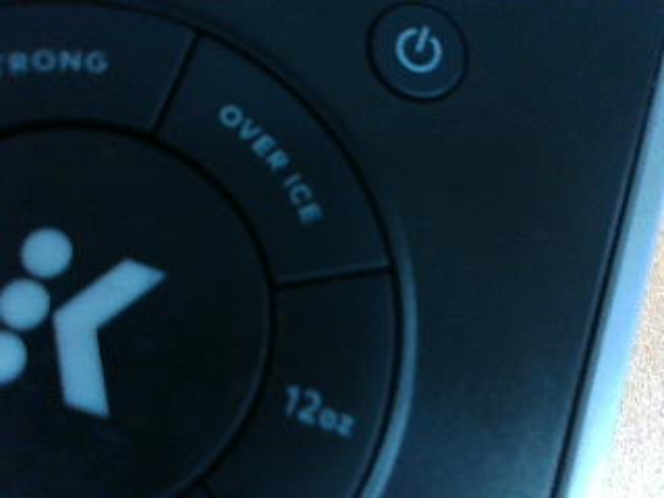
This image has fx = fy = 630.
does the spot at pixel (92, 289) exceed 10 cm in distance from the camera no
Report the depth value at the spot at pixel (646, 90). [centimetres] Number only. 8.2
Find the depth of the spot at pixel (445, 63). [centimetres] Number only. 7.6
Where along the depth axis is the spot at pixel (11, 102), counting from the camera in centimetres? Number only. 6.5
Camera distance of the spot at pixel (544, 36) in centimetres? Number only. 8.0
